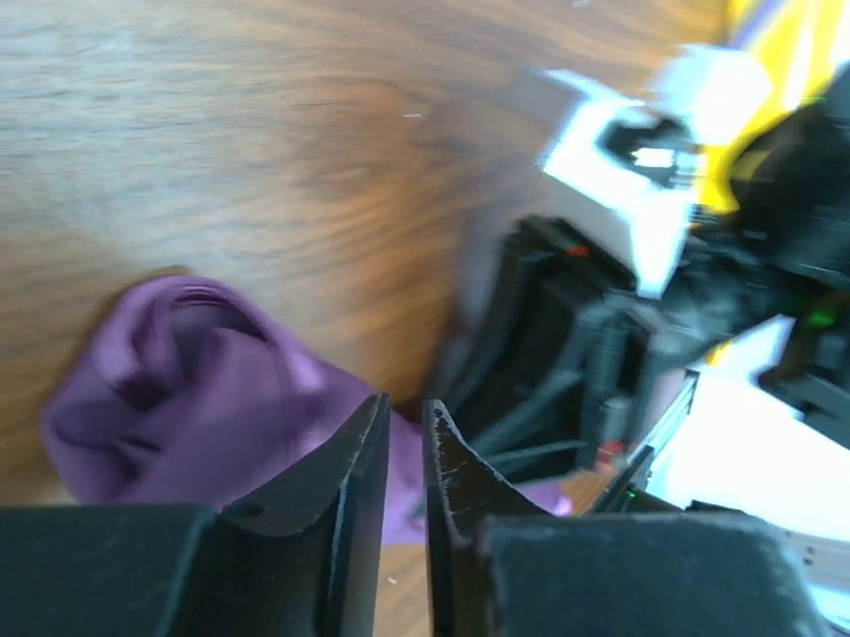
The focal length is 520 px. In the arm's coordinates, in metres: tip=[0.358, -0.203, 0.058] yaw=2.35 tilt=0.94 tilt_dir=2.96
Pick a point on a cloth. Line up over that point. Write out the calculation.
Cloth: at (193, 398)
Where the gripper would land: (340, 377)
Gap right in the picture ≈ -0.044 m
Gap up in the picture ≈ 0.008 m (measured in the arm's xy plane; from this camera angle, the point appears below the landing spot)
Picture right, in the arm's axes = (cos(yaw), sin(yaw)) = (cos(2.35), sin(2.35)) = (-0.703, 0.711)
Picture up, in the arm's axes = (-sin(yaw), cos(yaw)) = (-0.711, -0.703)
Move = gap right * picture right + gap up * picture up = -0.044 * (-0.703, 0.711) + 0.008 * (-0.711, -0.703) = (0.025, -0.037) m
Target = tip + move = (0.358, -0.203) + (0.025, -0.037) = (0.383, -0.240) m
Distance to move = sqrt(0.025^2 + (-0.037)^2) = 0.045 m
Lined up before moving (within 0.02 m)? 0.045 >= 0.02, so no
